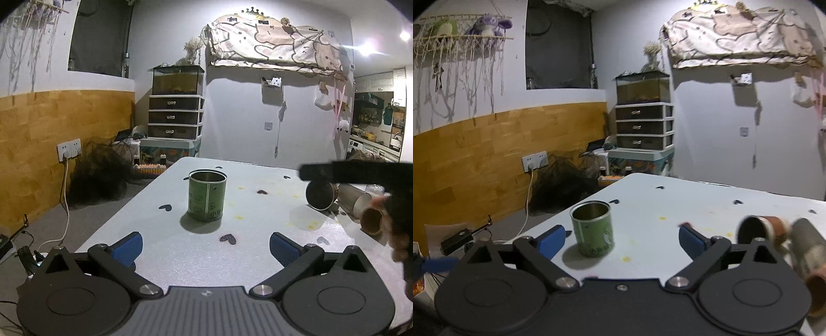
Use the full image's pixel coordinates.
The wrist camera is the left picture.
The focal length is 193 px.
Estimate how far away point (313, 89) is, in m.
1.056
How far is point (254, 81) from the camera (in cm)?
112.6
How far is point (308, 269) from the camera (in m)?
0.071
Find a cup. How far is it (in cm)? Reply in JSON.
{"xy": [207, 198], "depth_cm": 34.6}
